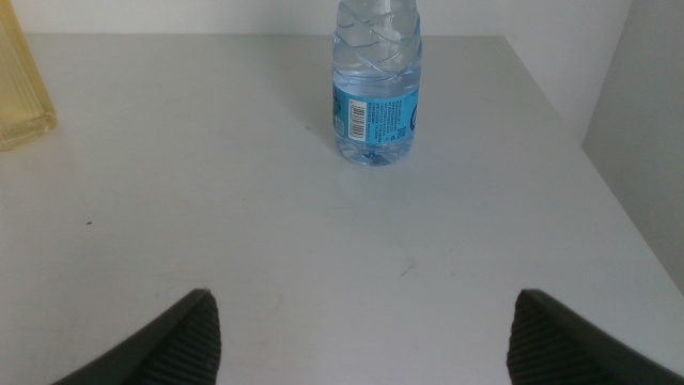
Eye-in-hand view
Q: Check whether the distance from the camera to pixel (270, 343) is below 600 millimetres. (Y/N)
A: Y
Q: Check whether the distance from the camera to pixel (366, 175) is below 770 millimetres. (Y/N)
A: Y
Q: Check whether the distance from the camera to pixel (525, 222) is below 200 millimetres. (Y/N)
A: N
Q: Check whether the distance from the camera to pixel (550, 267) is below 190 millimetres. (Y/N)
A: N
